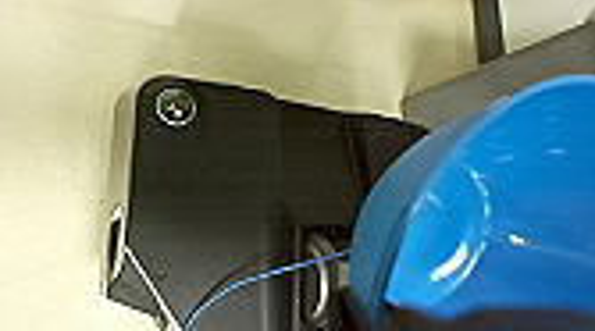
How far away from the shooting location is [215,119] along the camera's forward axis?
1.645 feet

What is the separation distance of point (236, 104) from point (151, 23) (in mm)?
421

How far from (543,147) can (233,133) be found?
0.416 metres

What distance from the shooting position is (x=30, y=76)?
646 mm

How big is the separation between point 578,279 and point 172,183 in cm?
43.2

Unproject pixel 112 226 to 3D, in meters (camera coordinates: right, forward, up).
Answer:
(-0.260, 0.455, -0.085)

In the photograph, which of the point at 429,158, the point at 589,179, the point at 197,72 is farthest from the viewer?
the point at 197,72

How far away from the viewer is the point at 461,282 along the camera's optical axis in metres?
0.184

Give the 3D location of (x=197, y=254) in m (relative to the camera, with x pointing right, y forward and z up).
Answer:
(-0.136, 0.441, -0.121)

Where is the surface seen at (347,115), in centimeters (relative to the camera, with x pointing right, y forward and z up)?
(10.8, 69.6, 10.8)

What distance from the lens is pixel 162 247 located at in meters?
0.427

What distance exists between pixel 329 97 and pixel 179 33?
45.5cm

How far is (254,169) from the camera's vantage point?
507 mm

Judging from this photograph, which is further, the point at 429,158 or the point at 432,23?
the point at 432,23

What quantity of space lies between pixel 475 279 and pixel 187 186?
0.381 metres

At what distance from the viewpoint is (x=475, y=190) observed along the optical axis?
7.01 inches

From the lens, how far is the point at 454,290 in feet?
0.599

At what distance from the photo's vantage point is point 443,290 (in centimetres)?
18.2

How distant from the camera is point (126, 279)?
0.408 m

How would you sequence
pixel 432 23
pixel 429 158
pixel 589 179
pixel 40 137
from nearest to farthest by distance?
1. pixel 429 158
2. pixel 589 179
3. pixel 40 137
4. pixel 432 23

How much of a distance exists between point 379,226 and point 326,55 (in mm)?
954

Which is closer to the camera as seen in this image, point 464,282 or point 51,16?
point 464,282

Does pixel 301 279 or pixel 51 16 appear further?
pixel 51 16
